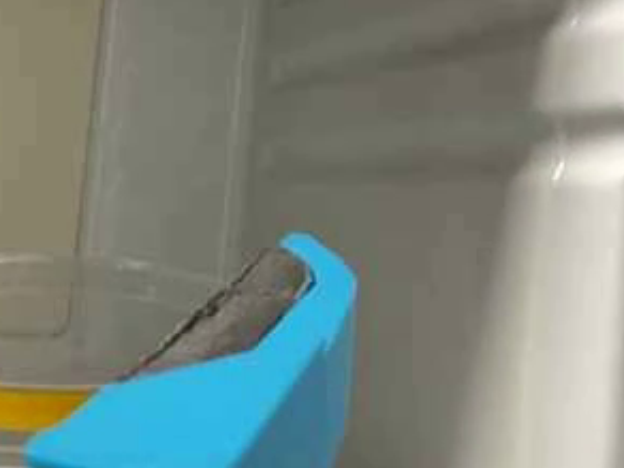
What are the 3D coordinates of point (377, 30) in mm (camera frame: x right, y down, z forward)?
(26, -82, 384)

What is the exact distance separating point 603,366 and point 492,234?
0.206 ft

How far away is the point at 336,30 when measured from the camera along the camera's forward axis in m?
0.416

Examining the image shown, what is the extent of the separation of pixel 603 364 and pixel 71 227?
27.2cm

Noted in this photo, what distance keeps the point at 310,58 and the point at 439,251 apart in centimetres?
14.2

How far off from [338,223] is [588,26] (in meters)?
0.156

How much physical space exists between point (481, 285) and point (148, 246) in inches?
8.15

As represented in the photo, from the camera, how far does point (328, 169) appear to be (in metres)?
0.413

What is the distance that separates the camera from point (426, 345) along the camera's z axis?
13.19 inches

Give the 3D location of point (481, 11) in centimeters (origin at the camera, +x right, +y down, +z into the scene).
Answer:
(5.7, -7.5, 32.0)

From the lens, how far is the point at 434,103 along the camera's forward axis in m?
0.342

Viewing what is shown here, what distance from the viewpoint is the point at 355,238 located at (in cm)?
38.7

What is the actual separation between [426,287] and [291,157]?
0.426 feet

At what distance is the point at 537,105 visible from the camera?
29.0 cm

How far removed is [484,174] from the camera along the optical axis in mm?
312

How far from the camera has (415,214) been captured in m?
0.348

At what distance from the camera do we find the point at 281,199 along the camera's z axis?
1.485 ft

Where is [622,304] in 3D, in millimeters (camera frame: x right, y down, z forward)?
(82, 18, 256)
